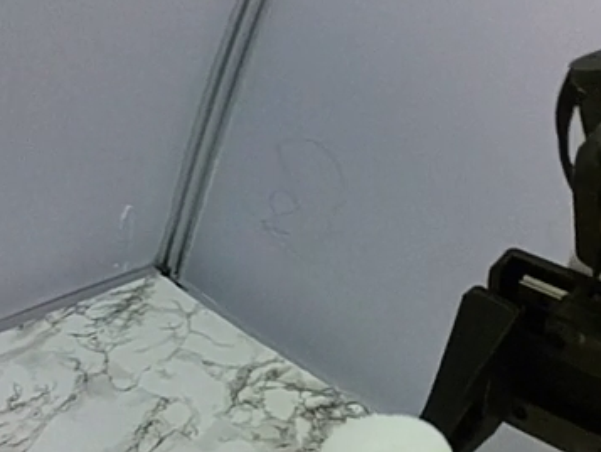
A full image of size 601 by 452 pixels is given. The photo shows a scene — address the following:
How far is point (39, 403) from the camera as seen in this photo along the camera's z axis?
490 mm

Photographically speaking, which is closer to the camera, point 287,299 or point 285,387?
point 285,387

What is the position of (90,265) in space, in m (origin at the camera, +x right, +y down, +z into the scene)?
(-0.271, 0.050, 0.698)

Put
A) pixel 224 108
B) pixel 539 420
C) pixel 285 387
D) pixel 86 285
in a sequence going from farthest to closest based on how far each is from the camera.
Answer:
pixel 224 108, pixel 86 285, pixel 285 387, pixel 539 420

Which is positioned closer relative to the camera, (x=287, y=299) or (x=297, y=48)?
(x=297, y=48)

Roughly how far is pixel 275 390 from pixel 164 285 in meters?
0.22

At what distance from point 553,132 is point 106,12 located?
48.4 centimetres

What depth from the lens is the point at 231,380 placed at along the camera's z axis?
2.045 ft

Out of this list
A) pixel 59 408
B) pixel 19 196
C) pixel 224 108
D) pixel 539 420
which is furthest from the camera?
pixel 224 108

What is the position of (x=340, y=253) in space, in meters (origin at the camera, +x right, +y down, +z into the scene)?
(0.051, 0.035, 0.711)

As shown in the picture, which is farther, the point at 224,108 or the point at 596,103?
the point at 224,108

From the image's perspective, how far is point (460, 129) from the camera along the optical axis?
609 millimetres

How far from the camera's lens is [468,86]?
0.60 metres

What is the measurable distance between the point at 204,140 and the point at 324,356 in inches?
13.03

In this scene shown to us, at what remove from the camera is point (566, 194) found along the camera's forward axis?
0.56 metres

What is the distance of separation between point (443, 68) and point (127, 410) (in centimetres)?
49.3

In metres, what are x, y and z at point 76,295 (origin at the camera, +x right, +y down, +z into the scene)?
(-0.277, 0.084, 0.663)

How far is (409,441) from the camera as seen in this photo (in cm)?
6.9

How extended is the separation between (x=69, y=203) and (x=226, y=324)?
249 millimetres

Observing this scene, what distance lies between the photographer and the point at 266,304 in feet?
2.57

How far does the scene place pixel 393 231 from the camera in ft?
2.20

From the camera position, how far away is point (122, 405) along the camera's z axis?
20.97 inches

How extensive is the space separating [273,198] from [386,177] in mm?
162
